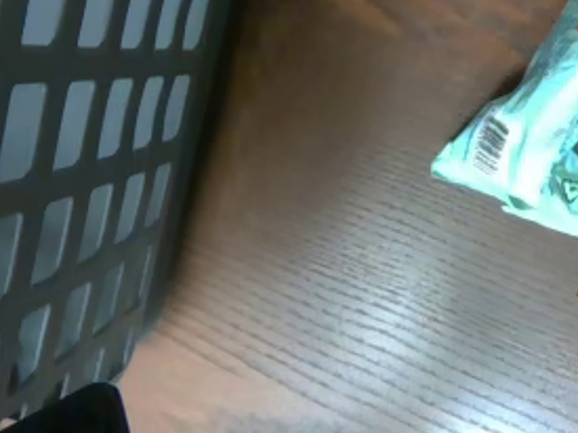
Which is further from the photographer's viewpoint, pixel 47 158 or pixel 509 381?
pixel 509 381

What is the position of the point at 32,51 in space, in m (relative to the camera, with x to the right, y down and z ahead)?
(-0.060, -0.040, 0.182)

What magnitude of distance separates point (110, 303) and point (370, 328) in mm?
113

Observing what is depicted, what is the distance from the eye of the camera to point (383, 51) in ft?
0.969

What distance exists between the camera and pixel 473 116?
28.5 centimetres

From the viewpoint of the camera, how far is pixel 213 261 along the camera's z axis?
0.345 metres

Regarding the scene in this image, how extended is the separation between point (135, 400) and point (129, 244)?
5.07 inches

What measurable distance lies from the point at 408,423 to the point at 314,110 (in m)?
0.153

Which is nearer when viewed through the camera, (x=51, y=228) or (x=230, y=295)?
(x=51, y=228)

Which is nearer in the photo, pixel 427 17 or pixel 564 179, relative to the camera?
pixel 564 179

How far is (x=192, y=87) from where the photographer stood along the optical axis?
11.34 inches

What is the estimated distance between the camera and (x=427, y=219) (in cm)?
30.2

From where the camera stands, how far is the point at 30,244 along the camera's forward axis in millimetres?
213

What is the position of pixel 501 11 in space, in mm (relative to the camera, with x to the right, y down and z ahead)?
(88, -87, 273)

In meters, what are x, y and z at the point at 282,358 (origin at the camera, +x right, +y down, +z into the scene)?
(-0.001, 0.068, 0.341)

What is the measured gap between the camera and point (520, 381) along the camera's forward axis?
0.983 ft

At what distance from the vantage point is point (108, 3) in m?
0.206

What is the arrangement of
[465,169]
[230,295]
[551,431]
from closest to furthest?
[465,169], [551,431], [230,295]

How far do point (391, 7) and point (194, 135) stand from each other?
4.04 inches

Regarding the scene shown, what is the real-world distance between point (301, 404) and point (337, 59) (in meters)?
0.166

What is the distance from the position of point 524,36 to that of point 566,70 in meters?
0.051

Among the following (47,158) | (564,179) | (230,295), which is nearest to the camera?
(47,158)

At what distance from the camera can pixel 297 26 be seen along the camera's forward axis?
1.010 ft
